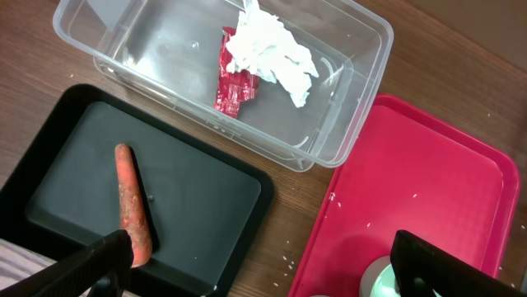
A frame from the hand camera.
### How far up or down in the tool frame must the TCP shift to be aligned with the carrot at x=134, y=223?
The gripper's vertical error to the carrot at x=134, y=223, expressed in its own frame, is 14.1 cm down.

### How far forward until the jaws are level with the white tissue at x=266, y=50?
Estimated 29.2 cm.

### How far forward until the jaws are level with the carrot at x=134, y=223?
Estimated 16.8 cm.

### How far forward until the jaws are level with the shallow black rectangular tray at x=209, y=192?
Estimated 22.1 cm.

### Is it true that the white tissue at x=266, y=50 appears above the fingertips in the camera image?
Yep.

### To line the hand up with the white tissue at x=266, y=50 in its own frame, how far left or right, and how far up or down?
To line the gripper up with the white tissue at x=266, y=50 in its own frame, it should move 0.2 cm to the right and 3.5 cm up.

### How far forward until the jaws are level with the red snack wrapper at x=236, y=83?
Estimated 27.9 cm.

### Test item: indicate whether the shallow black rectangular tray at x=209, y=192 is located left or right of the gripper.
I'm going with left.

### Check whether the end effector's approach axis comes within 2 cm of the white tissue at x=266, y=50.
nope

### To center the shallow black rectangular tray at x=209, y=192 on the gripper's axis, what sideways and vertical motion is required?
The gripper should go 7.2 cm to the left and 13.4 cm down.

